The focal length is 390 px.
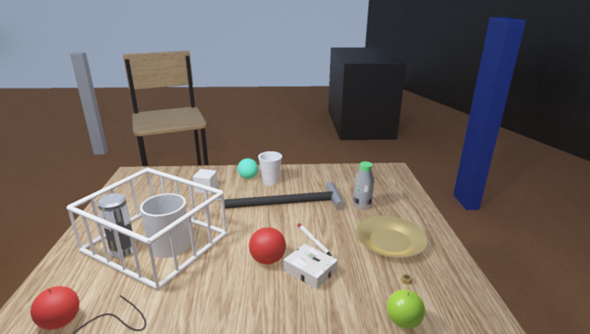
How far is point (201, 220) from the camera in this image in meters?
0.96

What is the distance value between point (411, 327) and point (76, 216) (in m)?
2.25

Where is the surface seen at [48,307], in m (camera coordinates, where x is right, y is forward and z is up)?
(-0.400, 0.628, -0.228)

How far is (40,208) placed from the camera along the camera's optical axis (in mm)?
2397

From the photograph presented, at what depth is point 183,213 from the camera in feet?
2.69

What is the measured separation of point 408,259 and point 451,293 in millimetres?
113

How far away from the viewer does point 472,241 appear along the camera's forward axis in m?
2.11

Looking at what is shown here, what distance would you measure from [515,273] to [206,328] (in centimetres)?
174.5

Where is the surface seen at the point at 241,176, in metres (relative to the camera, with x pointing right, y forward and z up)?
(-0.157, 1.144, -0.028)

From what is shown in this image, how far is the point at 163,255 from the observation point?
0.83 metres

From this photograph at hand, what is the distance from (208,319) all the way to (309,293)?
19.0 centimetres

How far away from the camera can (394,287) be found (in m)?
0.75

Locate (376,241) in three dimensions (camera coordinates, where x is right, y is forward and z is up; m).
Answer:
(0.186, 0.879, -0.170)

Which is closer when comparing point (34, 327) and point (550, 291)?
point (34, 327)

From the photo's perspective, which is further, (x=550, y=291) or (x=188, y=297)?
(x=550, y=291)

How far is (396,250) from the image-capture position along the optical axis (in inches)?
33.44

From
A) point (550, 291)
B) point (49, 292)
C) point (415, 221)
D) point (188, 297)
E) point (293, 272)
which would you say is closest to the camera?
point (49, 292)

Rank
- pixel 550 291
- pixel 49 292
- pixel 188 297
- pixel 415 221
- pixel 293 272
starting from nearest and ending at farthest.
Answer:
pixel 49 292 → pixel 188 297 → pixel 293 272 → pixel 415 221 → pixel 550 291

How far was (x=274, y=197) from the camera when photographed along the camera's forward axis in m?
1.02

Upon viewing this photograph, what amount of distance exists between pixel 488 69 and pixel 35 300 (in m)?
2.22

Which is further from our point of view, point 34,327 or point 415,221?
point 415,221

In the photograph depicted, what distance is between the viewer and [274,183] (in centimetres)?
112.6

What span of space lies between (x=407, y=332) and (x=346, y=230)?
0.30 metres
